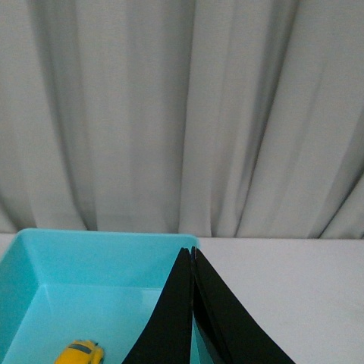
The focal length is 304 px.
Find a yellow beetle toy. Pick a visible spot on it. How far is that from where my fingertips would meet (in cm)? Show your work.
Where the fingertips would meet: at (183, 250), depth ≈ 10.2 cm
Yellow beetle toy: at (80, 353), depth ≈ 32.9 cm
Ahead = object depth − fingertip depth = 32.9 − 10.2 = 22.7 cm
Right of the fingertips ≈ -9.3 cm
Down from the fingertips ≈ 16.2 cm
Total distance = √(ahead² + right² + down²) = √(22.7² + (-9.3)² + 16.2²) = 29.4 cm
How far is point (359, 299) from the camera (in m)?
0.441
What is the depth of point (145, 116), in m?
0.409
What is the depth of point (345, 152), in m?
0.429
